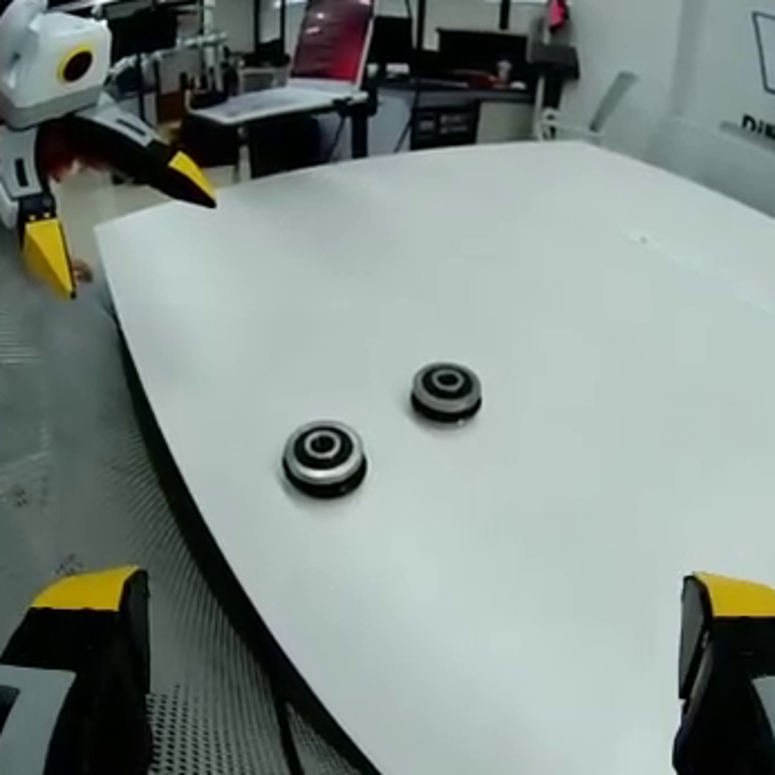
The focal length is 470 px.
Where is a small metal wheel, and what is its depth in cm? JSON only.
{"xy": [323, 458], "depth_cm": 23.1}
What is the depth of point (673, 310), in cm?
42.8
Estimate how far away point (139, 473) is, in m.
0.235
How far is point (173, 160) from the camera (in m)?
0.278
